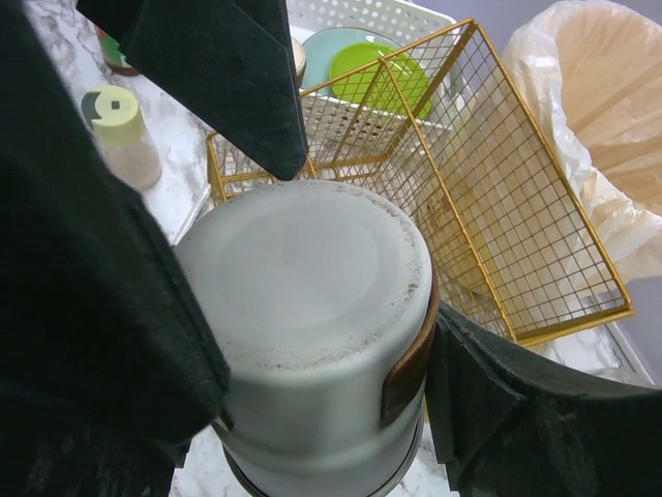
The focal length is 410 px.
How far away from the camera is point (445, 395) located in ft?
0.356

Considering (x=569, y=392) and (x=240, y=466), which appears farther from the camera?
(x=240, y=466)

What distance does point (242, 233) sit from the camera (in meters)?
0.104

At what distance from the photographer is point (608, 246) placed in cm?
29.8

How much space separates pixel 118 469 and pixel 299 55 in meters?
0.473

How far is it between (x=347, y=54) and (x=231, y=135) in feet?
1.682

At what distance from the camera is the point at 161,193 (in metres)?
0.458

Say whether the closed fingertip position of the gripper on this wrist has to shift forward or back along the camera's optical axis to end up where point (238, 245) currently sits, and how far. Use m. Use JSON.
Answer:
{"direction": "back", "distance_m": 0.048}

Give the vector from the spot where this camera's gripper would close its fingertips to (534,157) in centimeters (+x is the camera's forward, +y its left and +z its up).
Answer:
(15.8, -15.8, 9.1)

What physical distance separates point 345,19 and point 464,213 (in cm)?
37.8

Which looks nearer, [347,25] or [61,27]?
[61,27]

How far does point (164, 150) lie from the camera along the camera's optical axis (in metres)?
0.479

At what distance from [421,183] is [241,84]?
430 millimetres

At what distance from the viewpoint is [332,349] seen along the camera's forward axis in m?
0.079

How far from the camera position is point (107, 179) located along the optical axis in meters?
0.038

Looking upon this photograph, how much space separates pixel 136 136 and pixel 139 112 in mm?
23

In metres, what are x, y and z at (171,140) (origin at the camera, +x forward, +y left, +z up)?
(0.486, 0.196, 0.134)

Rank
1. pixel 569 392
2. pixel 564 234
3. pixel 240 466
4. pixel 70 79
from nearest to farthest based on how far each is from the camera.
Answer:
pixel 569 392 → pixel 240 466 → pixel 564 234 → pixel 70 79

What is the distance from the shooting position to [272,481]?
10.3 centimetres

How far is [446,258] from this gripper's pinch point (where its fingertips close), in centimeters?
35.8

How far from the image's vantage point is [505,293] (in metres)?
0.366

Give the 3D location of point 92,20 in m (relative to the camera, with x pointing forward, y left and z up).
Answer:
(0.112, 0.067, 0.065)

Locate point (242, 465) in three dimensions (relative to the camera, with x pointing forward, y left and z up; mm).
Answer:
(105, 24, -56)

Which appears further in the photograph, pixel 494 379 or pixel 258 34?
pixel 258 34

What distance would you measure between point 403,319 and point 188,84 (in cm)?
9.2

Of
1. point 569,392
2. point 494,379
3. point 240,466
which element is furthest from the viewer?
point 240,466

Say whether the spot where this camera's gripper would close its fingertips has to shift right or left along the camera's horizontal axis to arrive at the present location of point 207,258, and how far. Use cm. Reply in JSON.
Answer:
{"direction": "left", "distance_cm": 2.5}
